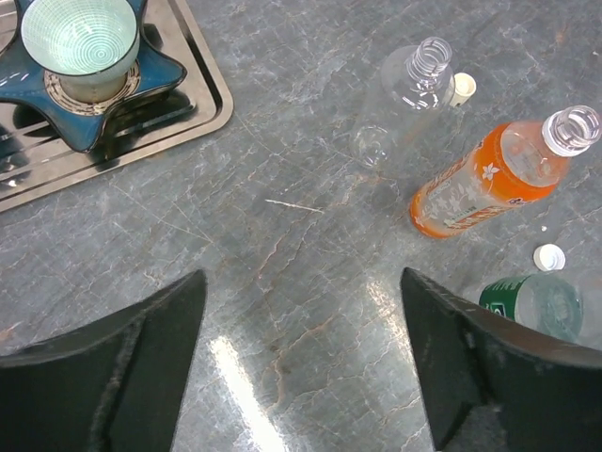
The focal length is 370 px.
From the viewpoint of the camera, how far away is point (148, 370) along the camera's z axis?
95mm

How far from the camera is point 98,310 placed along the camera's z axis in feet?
1.23

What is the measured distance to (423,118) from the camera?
0.33m

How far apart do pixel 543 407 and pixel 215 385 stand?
14.19 inches

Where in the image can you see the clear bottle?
(404, 94)

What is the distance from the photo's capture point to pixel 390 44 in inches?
19.19

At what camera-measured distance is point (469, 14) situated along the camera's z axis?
514 millimetres

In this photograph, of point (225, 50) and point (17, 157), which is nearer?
point (17, 157)

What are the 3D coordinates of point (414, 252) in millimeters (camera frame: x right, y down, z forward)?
(124, 29, 425)

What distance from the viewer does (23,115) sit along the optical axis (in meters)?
0.41

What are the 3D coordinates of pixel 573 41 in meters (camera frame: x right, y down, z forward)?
(0.382, -0.266, 0.523)

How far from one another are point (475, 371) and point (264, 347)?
12.77 inches

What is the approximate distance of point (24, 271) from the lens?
37.5 centimetres

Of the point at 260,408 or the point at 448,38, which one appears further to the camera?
the point at 448,38

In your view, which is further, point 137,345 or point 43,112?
point 43,112

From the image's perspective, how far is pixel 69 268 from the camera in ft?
1.25

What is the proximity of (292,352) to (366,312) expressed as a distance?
91 millimetres

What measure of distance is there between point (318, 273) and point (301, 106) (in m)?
0.20
